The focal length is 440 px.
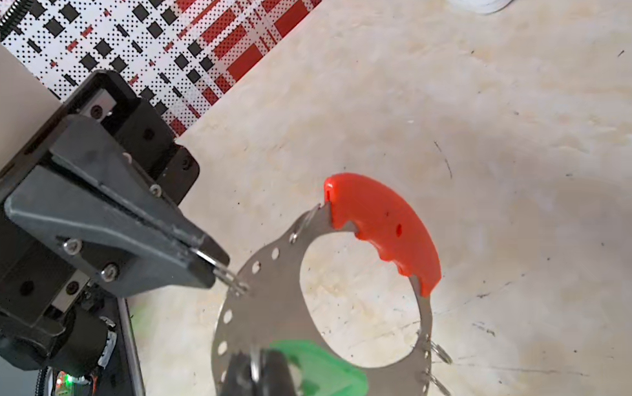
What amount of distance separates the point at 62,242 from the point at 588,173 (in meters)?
0.375

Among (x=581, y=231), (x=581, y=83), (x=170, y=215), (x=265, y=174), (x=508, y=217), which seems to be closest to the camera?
(x=170, y=215)

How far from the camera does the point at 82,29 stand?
0.599m

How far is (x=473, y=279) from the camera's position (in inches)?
14.57

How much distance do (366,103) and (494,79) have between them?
0.137 m

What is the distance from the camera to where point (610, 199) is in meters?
0.356

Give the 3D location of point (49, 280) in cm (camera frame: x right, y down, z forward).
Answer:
(-11.2, 3.2, 17.4)

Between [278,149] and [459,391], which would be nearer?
[459,391]

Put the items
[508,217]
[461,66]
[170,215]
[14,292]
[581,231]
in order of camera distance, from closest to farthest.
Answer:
[170,215], [14,292], [581,231], [508,217], [461,66]

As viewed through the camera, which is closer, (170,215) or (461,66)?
(170,215)

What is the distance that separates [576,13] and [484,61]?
90 mm

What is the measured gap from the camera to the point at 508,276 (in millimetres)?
359

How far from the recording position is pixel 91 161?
0.494ft

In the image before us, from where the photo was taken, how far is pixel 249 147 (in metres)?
0.592

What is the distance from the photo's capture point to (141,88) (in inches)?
27.19

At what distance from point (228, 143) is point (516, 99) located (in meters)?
0.365

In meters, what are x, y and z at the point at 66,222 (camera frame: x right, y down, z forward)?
(-0.086, 0.008, 0.141)

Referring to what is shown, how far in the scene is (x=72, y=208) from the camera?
14.3cm

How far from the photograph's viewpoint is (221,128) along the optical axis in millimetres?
648

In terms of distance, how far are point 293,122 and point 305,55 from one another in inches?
5.08

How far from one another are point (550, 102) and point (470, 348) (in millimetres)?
220

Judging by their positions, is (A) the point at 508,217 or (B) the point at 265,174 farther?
(B) the point at 265,174

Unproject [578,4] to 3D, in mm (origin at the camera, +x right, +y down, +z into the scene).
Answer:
(260, -186, 460)
